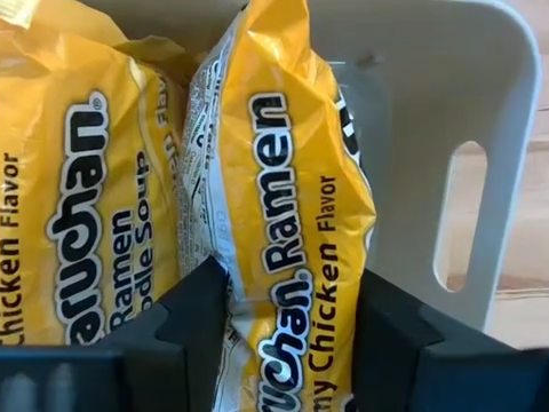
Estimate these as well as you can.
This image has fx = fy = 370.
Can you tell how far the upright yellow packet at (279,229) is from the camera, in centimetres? Somewhere near 7.8 centimetres.
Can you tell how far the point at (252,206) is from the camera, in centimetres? Somewhere near 7.8 centimetres.
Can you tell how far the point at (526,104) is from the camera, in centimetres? Somewhere near 11.6 centimetres.
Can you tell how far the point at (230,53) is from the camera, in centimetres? Somewhere near 7.6 centimetres.
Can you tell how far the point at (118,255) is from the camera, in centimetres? Somewhere near 10.1 centimetres.
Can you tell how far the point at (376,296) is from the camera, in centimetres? Somewhere near 8.0 centimetres.
